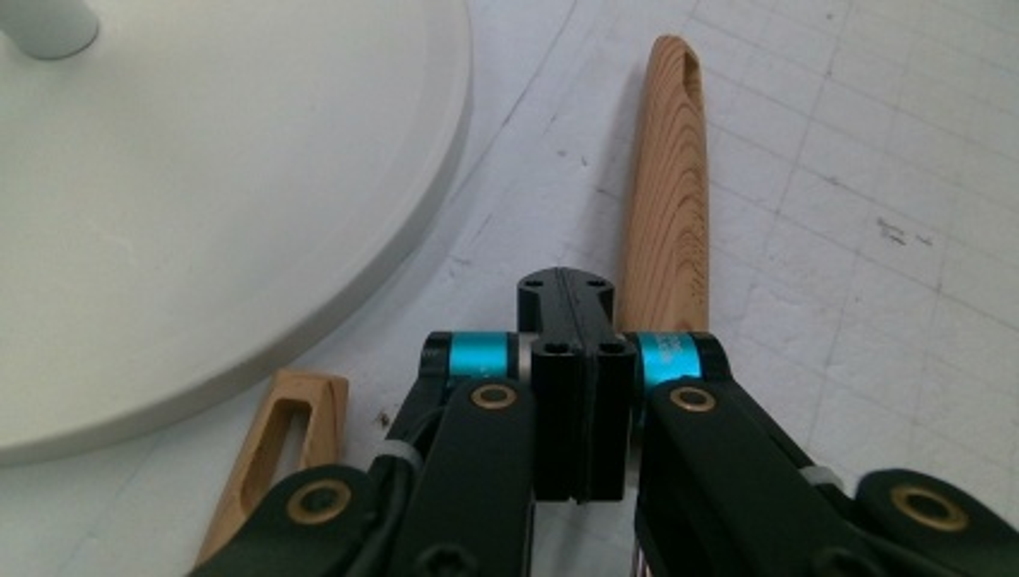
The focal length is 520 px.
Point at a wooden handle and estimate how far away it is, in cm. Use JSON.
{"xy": [664, 282], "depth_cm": 9.9}
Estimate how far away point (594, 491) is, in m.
0.080
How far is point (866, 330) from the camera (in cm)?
13.5
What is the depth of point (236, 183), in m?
0.122
